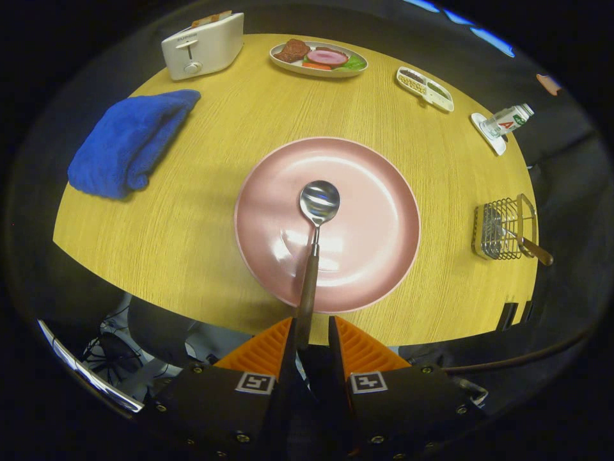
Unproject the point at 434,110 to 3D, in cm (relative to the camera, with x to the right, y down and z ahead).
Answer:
(28.1, -31.7, 33.2)

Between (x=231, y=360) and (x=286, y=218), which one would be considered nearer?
(x=231, y=360)

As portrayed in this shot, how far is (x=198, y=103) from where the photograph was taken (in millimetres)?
245

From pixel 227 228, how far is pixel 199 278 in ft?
0.23

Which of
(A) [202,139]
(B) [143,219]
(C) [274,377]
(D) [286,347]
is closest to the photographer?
(C) [274,377]

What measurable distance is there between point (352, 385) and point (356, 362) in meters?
0.02

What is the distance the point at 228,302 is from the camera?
0.664ft

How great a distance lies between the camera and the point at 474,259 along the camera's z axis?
26.9 centimetres

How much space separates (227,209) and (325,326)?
188mm

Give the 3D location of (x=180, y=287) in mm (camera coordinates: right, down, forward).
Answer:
(-142, 70, 195)

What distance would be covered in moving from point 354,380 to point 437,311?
0.26 m

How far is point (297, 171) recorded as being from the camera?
23.1cm

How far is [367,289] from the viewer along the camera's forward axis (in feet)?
0.71

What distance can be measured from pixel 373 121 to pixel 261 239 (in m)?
0.27

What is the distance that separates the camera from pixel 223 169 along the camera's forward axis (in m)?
0.23

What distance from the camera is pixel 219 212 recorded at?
21.9 centimetres

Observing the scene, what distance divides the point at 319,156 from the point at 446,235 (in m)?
0.22

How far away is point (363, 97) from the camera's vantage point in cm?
29.7

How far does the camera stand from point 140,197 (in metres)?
0.20

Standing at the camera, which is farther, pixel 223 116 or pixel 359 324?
pixel 223 116

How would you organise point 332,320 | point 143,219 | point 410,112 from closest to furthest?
point 332,320 < point 143,219 < point 410,112

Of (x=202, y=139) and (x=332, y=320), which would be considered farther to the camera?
(x=202, y=139)

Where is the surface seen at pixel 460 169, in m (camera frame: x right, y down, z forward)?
(0.286, -0.137, 0.301)
